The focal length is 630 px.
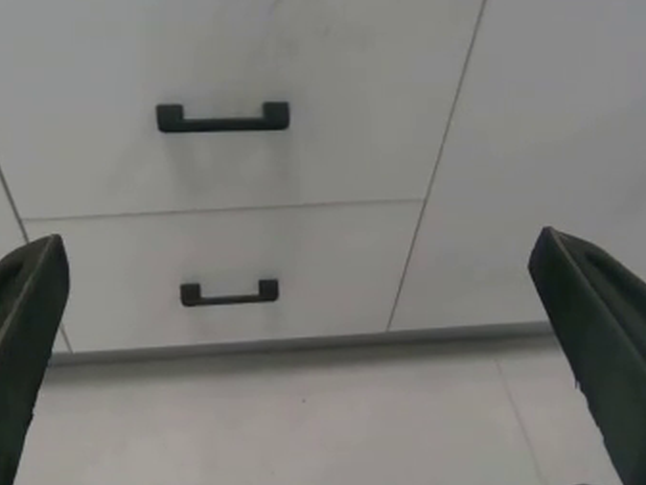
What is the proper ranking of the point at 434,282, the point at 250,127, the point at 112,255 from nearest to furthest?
1. the point at 250,127
2. the point at 112,255
3. the point at 434,282

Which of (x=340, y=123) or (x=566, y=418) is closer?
(x=340, y=123)

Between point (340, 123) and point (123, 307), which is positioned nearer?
point (340, 123)

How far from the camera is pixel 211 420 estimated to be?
75.8 centimetres

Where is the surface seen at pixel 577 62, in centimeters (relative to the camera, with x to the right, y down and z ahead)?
(19.5, -13.8, 51.7)

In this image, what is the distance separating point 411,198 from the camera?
593 mm

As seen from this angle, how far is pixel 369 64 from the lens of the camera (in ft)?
1.572

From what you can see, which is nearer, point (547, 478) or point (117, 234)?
point (117, 234)

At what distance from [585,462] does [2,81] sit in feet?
2.516

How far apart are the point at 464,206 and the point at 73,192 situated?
0.356 metres

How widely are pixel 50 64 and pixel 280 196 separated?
0.218 meters

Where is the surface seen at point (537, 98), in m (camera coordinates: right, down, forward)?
(0.170, -0.115, 0.534)

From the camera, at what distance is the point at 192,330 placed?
688 millimetres

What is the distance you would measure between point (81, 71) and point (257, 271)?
0.267m

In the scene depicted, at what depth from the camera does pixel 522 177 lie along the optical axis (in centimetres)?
60.1

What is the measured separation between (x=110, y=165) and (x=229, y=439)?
39.3 cm

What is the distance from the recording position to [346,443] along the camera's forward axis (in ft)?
2.511

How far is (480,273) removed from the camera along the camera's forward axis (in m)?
0.701

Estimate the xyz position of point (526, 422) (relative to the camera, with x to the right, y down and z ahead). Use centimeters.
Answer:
(25.7, 23.2, 82.1)

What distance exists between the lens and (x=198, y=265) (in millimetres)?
611

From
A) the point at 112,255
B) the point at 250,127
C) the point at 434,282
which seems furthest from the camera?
the point at 434,282

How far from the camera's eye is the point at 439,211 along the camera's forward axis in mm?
614

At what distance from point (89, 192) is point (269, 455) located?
395mm
